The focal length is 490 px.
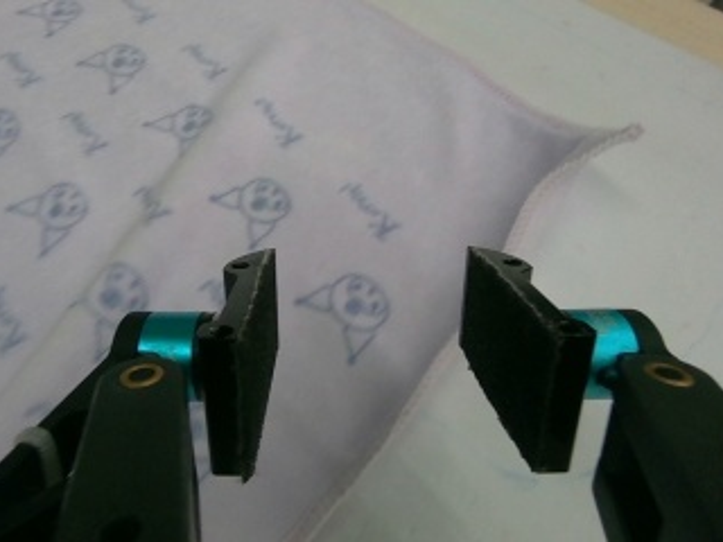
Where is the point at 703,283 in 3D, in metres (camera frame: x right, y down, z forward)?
(0.113, 0.004, 0.172)

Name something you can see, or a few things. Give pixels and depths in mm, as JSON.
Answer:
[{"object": "towel", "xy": [565, 141], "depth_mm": 199}]

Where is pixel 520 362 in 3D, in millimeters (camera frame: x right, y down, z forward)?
(26, 15, 84)

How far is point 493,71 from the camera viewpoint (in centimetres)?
21.7

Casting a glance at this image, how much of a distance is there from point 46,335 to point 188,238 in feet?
0.177

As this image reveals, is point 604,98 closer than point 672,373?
No

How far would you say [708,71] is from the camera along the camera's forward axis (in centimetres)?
22.4

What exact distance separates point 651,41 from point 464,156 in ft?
0.385

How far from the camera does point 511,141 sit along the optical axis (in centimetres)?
19.7

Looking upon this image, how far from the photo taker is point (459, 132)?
198 millimetres

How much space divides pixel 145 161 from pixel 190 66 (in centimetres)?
5.5

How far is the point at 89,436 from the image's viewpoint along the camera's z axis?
0.055 meters

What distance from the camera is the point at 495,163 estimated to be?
0.191 m

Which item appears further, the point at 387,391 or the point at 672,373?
the point at 387,391

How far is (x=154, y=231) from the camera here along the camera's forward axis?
0.166 metres

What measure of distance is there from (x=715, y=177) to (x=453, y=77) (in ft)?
0.348

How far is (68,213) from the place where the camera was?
16.8 cm

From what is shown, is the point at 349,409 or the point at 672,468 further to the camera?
the point at 349,409
